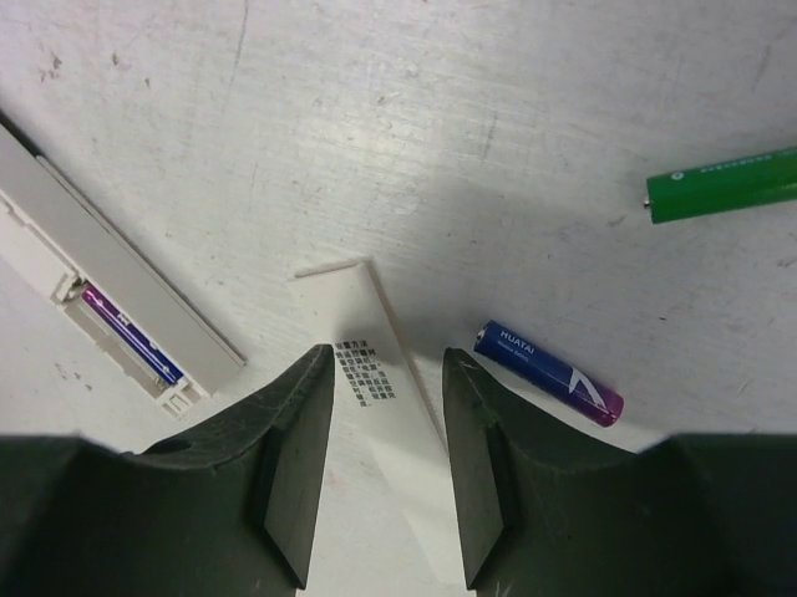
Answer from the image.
Treated as a south-up map, would the green battery at (x=762, y=179) lie to the south of the blue battery at (x=588, y=397)?
Yes
If the picture stays fixed, which way must the frame move to put the blue battery at (x=588, y=397) in the centre, left or right?
Right
If the green battery at (x=762, y=179) and the blue battery at (x=588, y=397) were swept rightward together in the camera's view, which of the green battery at (x=762, y=179) or the blue battery at (x=588, y=397) would be at the back, liable to be bumped from behind?
The blue battery
